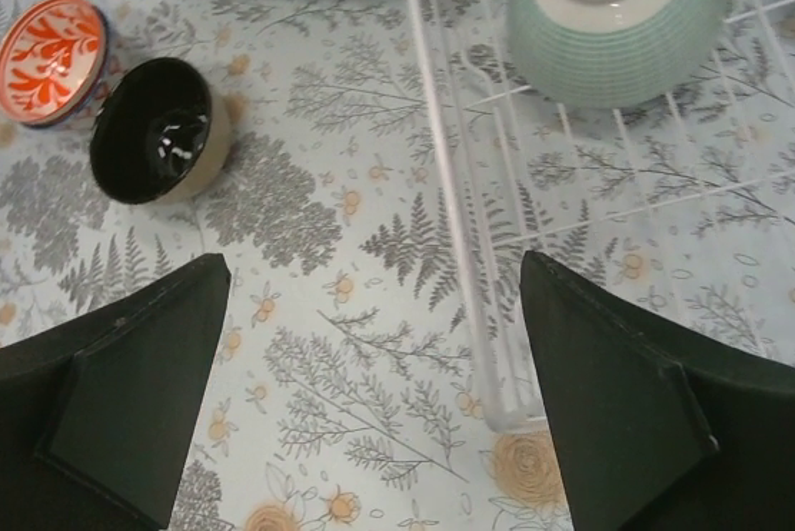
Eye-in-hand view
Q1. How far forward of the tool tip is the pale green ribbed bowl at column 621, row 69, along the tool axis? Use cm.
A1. The pale green ribbed bowl at column 621, row 69 is 13.7 centimetres ahead.

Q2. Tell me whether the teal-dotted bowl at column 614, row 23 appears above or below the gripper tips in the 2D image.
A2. The teal-dotted bowl at column 614, row 23 appears above the gripper tips in the 2D image.

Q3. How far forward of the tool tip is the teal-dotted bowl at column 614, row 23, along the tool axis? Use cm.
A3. The teal-dotted bowl at column 614, row 23 is 14.6 centimetres ahead.

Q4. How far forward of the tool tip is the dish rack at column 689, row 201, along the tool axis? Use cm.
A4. The dish rack at column 689, row 201 is 11.4 centimetres ahead.

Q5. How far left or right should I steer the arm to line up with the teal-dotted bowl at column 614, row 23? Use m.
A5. Just about 0.110 metres right.

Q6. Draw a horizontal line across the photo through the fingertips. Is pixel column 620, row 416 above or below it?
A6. Pixel column 620, row 416 appears below the fingertips in the photo.

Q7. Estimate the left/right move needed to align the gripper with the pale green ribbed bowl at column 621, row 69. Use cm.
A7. Something like 11.7 centimetres right.

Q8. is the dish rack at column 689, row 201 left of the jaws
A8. no

